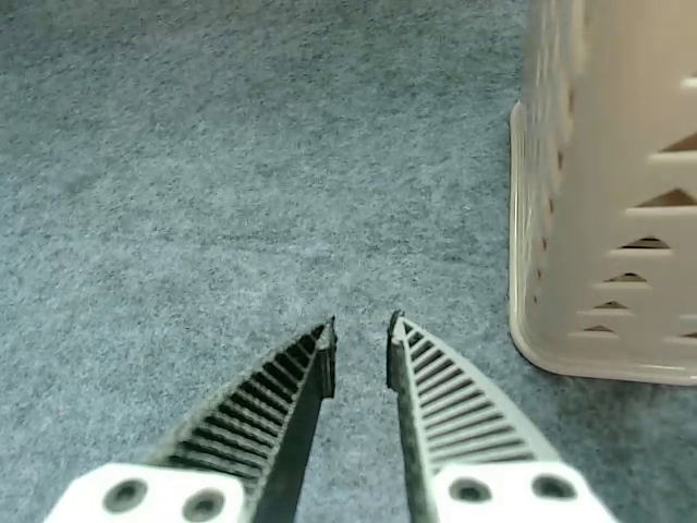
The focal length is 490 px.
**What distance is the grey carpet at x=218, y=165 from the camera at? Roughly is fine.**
Roughly 27cm.

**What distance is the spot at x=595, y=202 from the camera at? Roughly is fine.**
Roughly 10cm.

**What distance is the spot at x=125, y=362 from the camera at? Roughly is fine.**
Roughly 22cm.

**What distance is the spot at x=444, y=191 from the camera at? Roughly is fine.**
Roughly 23cm.

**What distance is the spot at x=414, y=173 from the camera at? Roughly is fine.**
Roughly 24cm.

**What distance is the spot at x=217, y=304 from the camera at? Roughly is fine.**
Roughly 22cm.

